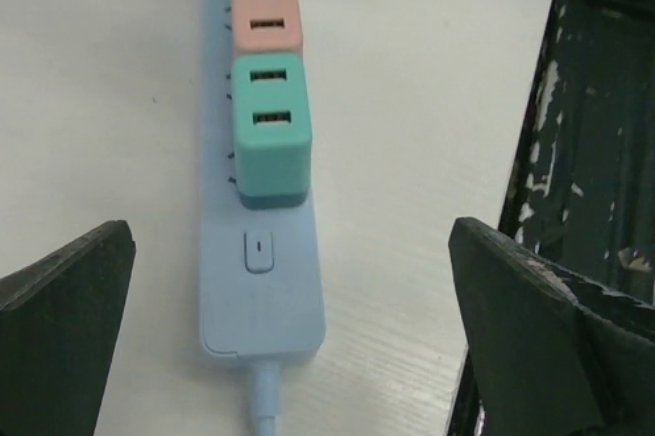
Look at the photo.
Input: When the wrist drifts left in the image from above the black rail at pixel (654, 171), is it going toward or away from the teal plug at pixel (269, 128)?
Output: Toward.
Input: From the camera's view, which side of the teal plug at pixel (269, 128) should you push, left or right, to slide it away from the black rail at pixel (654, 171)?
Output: Right.
